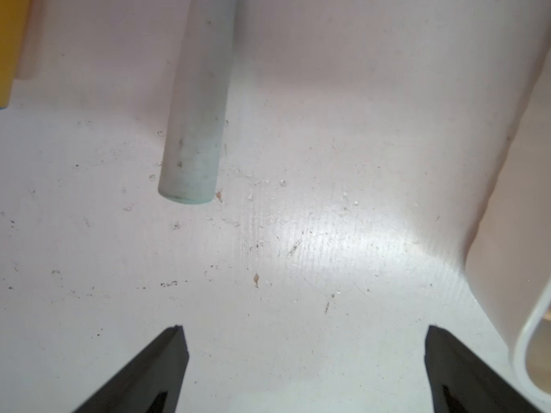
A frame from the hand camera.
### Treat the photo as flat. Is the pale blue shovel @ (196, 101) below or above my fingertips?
Above

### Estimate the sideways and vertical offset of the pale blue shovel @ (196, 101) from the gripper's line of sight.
Left: 4.6 centimeters, up: 6.9 centimeters

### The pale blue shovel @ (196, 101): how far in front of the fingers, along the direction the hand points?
5.7 centimeters

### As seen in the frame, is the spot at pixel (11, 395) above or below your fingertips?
Below

